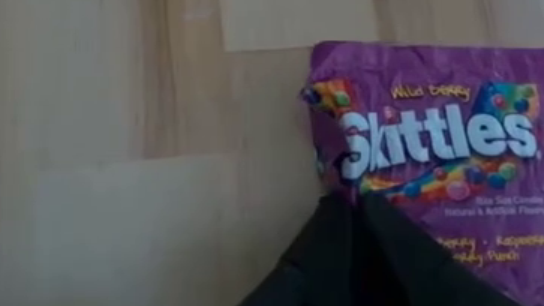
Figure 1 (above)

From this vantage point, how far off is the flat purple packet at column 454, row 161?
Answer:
11.3 cm.
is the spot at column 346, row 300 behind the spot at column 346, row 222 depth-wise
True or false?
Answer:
False.
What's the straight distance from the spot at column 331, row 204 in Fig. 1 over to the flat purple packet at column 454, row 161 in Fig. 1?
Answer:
3.4 cm.
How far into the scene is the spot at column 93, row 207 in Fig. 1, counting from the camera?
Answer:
11.1 cm.
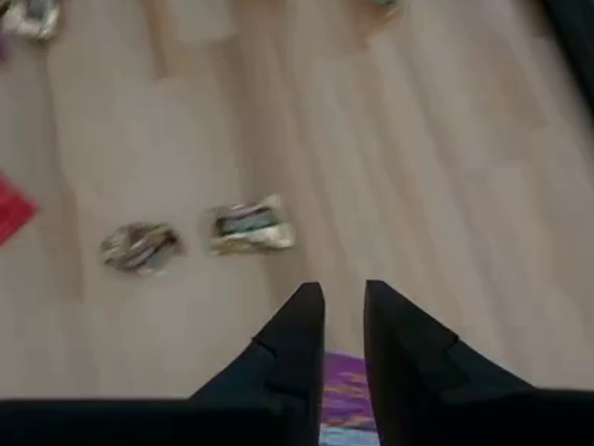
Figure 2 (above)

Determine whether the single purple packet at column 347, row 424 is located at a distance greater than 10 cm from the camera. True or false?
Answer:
True.
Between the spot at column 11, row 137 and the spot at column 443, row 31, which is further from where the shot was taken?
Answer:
The spot at column 443, row 31.
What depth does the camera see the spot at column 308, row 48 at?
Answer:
34.5 cm.
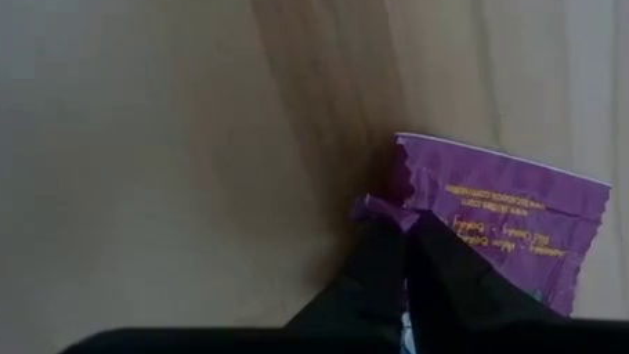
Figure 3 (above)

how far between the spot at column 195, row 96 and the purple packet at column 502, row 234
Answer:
8.3 cm.
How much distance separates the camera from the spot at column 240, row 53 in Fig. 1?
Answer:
12.3 cm.
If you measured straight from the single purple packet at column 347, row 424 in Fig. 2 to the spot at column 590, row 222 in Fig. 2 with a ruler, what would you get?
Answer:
23.0 cm.
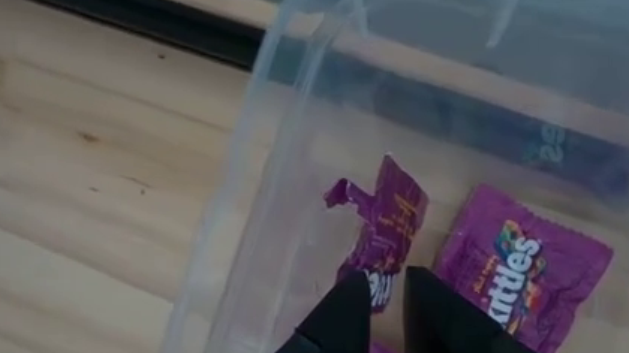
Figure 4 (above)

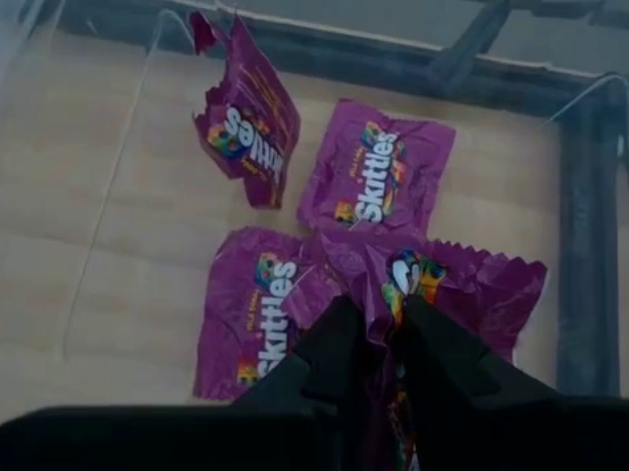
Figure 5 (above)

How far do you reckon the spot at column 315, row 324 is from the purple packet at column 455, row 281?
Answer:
4.2 cm.
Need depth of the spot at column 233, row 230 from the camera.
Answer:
23.1 cm.
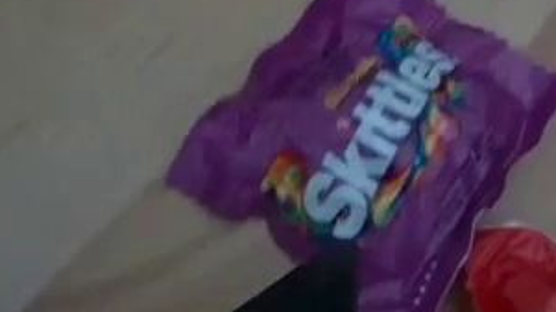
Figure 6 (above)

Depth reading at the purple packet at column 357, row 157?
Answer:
13.0 cm.
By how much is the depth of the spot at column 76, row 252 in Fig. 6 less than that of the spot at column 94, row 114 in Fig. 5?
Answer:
12.5 cm.
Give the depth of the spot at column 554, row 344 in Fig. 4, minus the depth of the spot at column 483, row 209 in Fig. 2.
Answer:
-10.5 cm.
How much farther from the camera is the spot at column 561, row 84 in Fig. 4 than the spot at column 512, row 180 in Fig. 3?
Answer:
12.1 cm.
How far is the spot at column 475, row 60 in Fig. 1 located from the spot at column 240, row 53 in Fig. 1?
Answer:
5.9 cm.
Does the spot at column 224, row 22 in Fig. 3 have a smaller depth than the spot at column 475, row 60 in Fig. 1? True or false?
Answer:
True.
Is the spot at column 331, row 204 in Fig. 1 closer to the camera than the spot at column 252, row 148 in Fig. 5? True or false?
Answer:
True.
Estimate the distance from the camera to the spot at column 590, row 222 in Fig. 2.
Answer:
33.8 cm.
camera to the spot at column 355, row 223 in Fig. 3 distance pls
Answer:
11.1 cm.
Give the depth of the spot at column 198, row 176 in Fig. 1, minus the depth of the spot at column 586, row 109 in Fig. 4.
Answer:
-12.0 cm.
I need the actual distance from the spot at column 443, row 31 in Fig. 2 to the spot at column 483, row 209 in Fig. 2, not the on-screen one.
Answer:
14.8 cm.
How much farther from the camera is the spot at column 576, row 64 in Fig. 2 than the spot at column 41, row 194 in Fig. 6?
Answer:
22.9 cm.
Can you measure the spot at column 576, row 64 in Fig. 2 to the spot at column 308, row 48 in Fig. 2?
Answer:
21.5 cm.
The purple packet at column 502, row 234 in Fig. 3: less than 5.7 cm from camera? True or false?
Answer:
False.
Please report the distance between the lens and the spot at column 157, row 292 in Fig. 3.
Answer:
10.6 cm.
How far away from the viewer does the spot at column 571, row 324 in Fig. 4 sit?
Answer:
22.6 cm.
